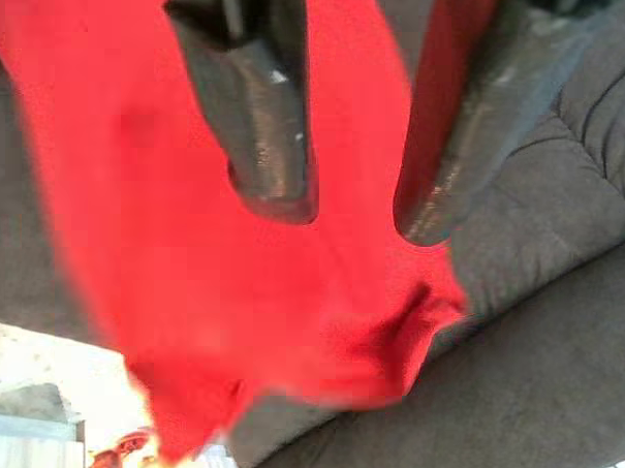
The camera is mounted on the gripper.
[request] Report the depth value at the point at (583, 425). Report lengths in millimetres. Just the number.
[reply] 462
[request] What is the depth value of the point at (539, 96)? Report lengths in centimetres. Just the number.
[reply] 5.5
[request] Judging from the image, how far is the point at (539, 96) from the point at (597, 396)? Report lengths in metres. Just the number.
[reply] 0.550
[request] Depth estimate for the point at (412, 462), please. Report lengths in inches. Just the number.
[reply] 19.9
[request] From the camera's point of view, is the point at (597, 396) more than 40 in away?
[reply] No.
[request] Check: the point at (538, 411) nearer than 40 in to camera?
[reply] Yes.
